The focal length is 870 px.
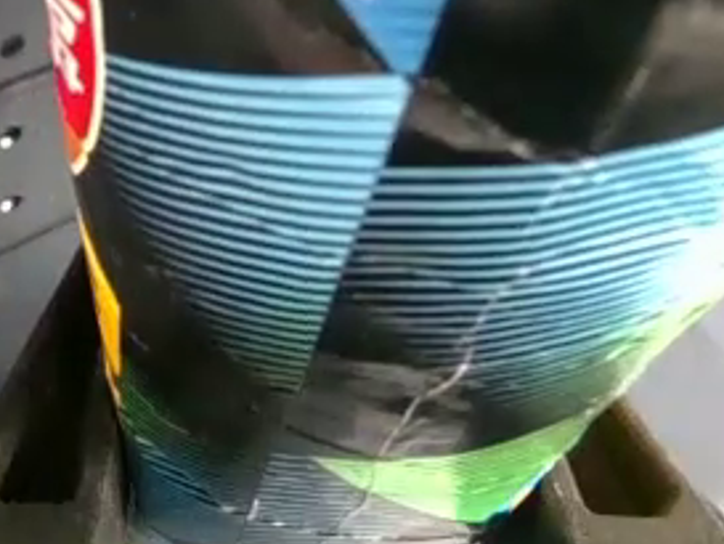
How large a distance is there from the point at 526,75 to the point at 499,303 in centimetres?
1.8

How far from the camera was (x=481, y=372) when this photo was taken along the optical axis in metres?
0.066

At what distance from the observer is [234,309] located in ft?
0.209

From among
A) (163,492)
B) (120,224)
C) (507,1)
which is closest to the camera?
(507,1)

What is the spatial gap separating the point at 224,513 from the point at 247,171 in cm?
4.2

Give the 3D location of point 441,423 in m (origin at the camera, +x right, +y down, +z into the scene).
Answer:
(0.006, 0.012, 0.071)

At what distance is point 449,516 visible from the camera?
0.085m

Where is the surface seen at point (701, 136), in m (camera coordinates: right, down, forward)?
(0.018, -0.007, 0.050)

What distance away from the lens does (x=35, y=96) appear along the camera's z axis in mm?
181

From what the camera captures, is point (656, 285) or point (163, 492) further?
point (163, 492)

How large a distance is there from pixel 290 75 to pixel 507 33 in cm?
1.2

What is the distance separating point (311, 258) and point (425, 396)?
0.052 feet

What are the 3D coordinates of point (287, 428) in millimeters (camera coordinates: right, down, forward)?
(-6, 13, 71)

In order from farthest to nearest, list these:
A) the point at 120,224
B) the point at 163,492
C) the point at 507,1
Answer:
1. the point at 163,492
2. the point at 120,224
3. the point at 507,1

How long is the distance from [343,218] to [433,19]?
0.58 inches

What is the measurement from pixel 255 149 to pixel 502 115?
15mm

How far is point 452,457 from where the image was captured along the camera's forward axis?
0.248 ft

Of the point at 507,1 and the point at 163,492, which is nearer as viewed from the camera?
the point at 507,1

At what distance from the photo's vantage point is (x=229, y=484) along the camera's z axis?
79 millimetres

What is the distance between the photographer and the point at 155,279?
2.59 inches

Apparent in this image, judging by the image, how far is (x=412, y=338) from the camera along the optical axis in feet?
0.205

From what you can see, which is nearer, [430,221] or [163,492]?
[430,221]

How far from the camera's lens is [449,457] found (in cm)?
7.6
